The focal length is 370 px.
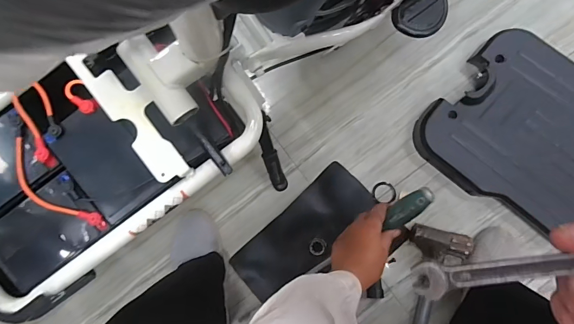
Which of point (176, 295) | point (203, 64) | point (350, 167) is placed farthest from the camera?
point (350, 167)

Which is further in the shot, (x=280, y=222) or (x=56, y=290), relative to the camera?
(x=280, y=222)

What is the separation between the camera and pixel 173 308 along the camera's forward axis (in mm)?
606

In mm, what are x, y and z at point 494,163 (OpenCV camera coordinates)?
(363, 2, 640)

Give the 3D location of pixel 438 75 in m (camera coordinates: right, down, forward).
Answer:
(0.288, -0.165, 0.697)

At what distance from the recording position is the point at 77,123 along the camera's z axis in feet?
1.588

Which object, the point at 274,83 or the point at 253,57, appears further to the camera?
the point at 274,83

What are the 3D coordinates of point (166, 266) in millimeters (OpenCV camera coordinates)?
(-234, 202, 709)

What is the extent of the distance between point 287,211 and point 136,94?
364 mm

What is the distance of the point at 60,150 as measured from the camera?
1.594 ft

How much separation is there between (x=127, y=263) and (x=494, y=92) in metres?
0.769

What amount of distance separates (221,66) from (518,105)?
1.682ft

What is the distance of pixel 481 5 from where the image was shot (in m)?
0.708

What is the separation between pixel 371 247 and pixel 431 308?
262mm

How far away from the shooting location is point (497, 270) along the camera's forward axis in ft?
0.626

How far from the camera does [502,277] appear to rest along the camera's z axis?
0.621 ft

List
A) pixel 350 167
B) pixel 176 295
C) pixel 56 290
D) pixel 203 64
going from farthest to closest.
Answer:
pixel 350 167
pixel 176 295
pixel 56 290
pixel 203 64

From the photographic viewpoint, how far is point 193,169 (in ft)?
1.583

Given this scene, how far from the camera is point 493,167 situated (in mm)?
640

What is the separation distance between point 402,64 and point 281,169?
30.6 centimetres

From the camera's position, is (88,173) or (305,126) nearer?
(88,173)

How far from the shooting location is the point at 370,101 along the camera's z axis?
2.323 feet

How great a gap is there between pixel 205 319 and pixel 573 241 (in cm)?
59.2
